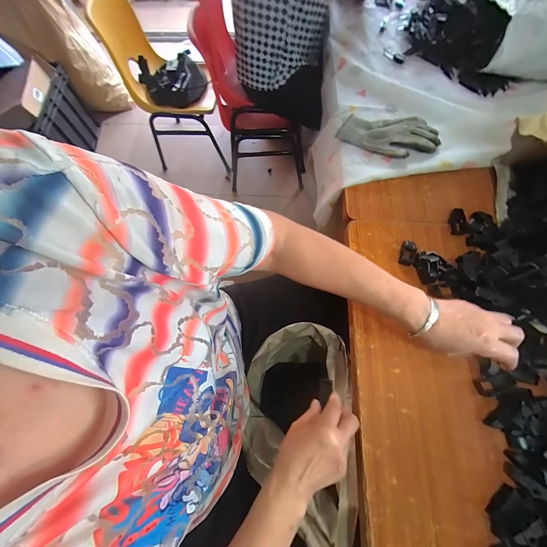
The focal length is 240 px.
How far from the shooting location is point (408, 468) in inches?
13.46

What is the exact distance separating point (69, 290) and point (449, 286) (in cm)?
52.5

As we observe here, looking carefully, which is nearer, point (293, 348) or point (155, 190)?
point (155, 190)

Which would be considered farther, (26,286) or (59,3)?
(59,3)

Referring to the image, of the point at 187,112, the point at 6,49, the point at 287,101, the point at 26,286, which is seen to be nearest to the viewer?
the point at 26,286

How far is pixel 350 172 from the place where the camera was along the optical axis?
0.523 metres

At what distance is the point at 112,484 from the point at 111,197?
0.689 ft

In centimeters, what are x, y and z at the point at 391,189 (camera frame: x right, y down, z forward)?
(24.6, -17.4, 50.9)

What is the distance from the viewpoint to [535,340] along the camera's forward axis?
14.46 inches

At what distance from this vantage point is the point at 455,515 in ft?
1.059

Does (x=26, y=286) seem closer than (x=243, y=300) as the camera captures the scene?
Yes

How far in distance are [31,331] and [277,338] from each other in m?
0.437

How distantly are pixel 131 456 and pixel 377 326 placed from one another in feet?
1.211

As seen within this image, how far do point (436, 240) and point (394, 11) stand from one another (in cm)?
76.8

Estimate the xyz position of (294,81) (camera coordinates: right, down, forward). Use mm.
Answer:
(68, -622, 791)

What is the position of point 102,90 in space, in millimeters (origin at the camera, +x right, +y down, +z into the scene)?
(-908, -974, 1296)

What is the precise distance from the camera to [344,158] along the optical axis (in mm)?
536

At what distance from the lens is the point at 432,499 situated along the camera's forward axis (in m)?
0.330

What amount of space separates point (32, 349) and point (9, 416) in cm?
4.5

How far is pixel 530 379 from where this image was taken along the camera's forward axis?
0.367m

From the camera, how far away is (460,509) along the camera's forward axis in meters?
0.326

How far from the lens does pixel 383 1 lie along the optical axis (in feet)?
2.453

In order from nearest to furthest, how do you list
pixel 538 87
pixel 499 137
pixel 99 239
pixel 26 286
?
pixel 26 286 < pixel 99 239 < pixel 499 137 < pixel 538 87
